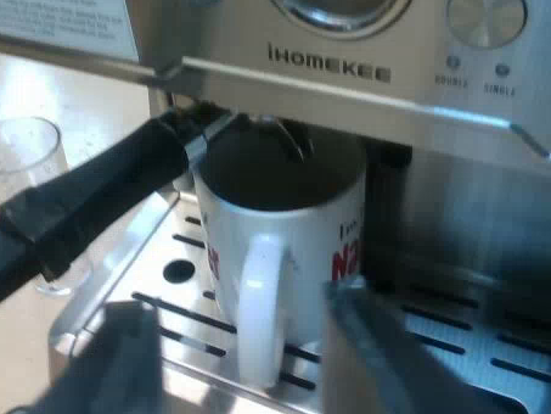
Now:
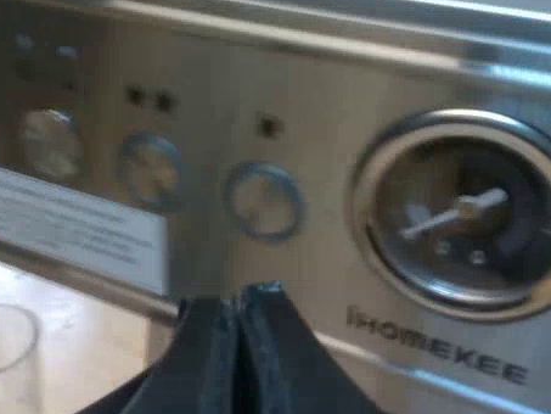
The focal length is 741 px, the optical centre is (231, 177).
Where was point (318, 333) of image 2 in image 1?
[252, 69]
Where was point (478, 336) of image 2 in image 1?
[356, 51]
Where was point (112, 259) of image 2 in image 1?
[93, 37]
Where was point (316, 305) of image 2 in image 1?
[244, 47]
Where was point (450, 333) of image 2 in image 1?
[337, 52]
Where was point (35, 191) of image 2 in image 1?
out of view
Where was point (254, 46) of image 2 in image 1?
out of view
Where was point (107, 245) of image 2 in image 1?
[87, 26]
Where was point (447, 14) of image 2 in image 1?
out of view
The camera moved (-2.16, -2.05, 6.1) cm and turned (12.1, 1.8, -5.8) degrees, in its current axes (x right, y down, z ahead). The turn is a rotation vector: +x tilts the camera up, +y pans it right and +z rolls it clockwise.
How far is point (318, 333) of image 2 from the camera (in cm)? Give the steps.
Same point in image 1: (252, 69)
Lens distortion: small
Without the rotation = (252, 69) rotated by (-12.1, -1.8, 5.8) degrees = (231, 228)
Disparity in y = 228 − 333 = -105 px
Pixels from centre = 228 − 177 = 51 px
Depth = (focal length × move down − pixels from centre × move ahead) / disparity = (741 × (-2.05) − 51 × 6.1) / (-105) = (-1519.05 − 311.1) / (-105) = -1830.15 / (-105) = 17.4 cm
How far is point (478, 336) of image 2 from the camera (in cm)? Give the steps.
Same point in image 1: (356, 51)
Lens distortion: small
Without the rotation = (356, 51) rotated by (-12.1, -1.8, 5.8) degrees = (335, 221)
Disparity in x = 335 − 478 = -143 px
Pixels from centre = 335 − 231 = 104 px
Depth = (focal length × move right − pixels from centre × move ahead) / disparity = (741 × (-2.16) − 104 × 6.1) / (-143) = (-1600.56 − 634.4) / (-143) = -2234.96 / (-143) = 15.6 cm
